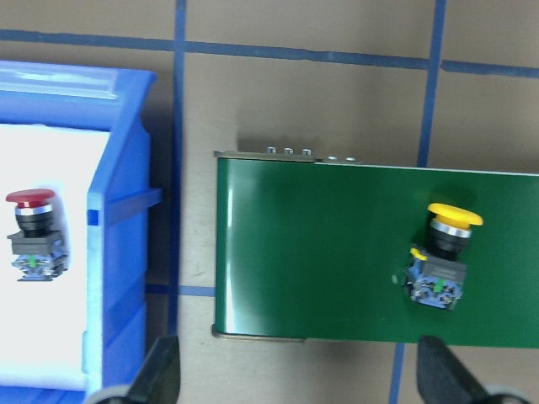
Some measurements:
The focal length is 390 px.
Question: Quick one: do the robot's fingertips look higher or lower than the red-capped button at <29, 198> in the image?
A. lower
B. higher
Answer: A.

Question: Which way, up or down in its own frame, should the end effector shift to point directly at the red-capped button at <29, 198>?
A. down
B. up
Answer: B.

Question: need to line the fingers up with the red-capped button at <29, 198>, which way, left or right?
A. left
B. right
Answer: A.

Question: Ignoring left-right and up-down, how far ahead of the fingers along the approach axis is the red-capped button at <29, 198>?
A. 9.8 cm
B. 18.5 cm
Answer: B.

